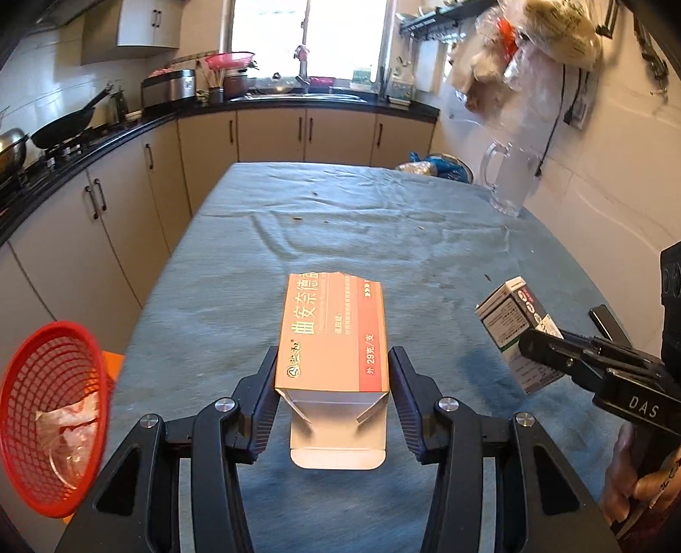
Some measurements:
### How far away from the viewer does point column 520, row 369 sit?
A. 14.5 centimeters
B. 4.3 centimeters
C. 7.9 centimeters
A.

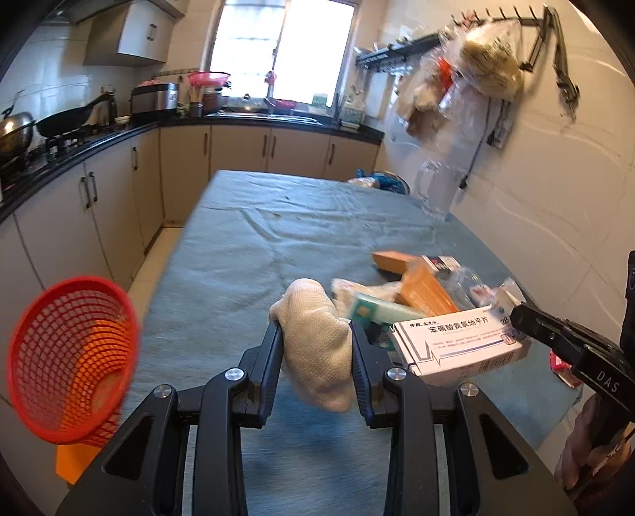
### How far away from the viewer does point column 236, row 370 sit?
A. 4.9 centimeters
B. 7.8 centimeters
B.

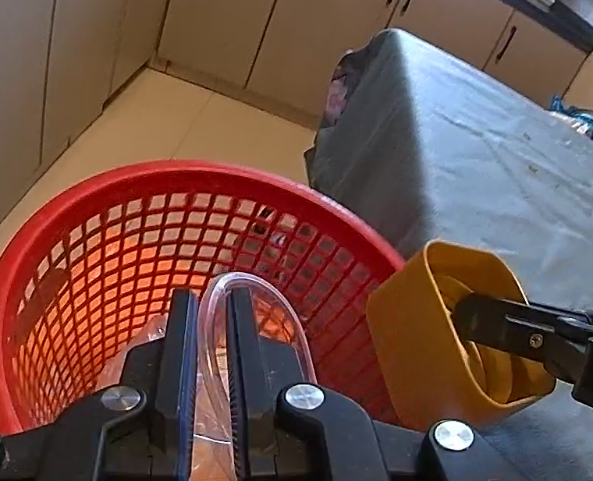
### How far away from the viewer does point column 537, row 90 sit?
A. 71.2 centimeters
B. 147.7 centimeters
B.

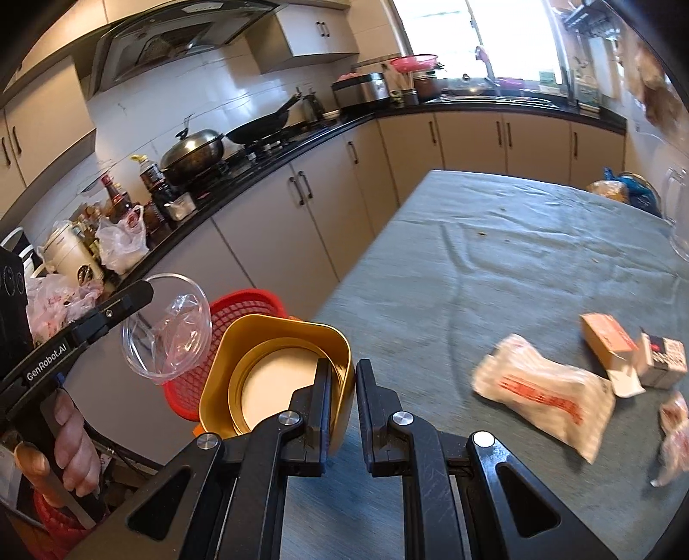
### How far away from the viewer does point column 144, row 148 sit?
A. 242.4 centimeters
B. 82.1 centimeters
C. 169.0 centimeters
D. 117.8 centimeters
B.

